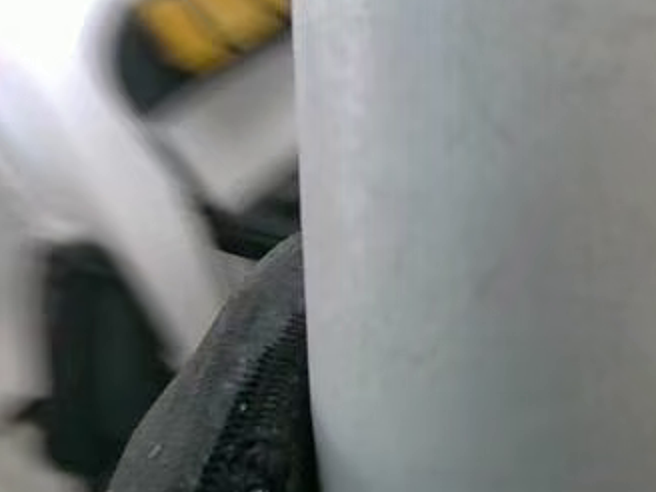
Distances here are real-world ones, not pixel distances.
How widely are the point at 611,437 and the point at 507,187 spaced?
0.02 meters

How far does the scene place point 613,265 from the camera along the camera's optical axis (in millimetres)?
51

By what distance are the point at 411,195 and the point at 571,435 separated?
0.02m

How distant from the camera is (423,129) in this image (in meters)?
0.05

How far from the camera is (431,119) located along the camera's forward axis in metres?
0.05

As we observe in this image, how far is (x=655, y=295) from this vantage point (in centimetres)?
5.2

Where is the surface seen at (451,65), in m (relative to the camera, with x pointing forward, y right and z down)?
(0.051, 0.008, -0.012)

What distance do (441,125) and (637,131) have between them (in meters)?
0.01

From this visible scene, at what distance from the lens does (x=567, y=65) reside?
4.9cm

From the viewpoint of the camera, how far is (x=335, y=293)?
5.9cm

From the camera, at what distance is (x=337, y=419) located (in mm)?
61

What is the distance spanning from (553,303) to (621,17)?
0.76 inches

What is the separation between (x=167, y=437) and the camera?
6.6 centimetres

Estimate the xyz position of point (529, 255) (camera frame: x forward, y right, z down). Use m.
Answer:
(0.052, 0.013, 0.001)

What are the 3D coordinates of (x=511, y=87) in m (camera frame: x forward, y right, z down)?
(0.049, 0.012, -0.010)

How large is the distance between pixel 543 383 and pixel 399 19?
26 mm

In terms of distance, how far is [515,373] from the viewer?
0.05 meters

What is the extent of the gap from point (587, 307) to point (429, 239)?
1.1 cm
